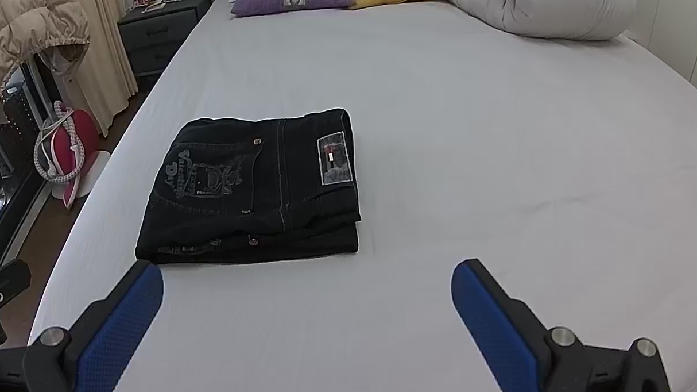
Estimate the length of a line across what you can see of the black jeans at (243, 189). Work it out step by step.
Real span ~ 25.6 cm
Endpoints: (148, 196), (356, 181)
Apparent span = sqrt((356 - 148)**2 + (196 - 181)**2) = 209 px
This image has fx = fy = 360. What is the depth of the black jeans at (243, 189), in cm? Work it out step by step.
Distance from the camera = focal length * real span / apparent span = 360 * 25.6 / 209 = 44.1 cm
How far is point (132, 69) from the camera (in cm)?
179.2
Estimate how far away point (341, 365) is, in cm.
26.7
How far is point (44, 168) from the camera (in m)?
1.151
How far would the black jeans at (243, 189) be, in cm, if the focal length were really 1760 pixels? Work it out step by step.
Distance from the camera = focal length * real span / apparent span = 1760 * 25.6 / 209 = 215.6 cm
